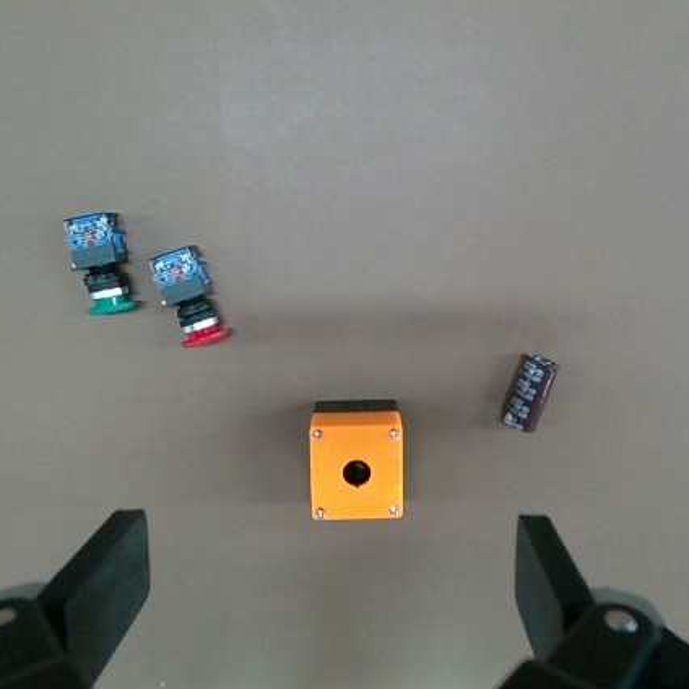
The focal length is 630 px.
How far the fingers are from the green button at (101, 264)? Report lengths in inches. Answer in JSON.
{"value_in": 15.5}
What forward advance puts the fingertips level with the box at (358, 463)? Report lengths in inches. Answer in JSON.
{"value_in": 12.7}
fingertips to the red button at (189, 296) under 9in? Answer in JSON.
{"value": false}
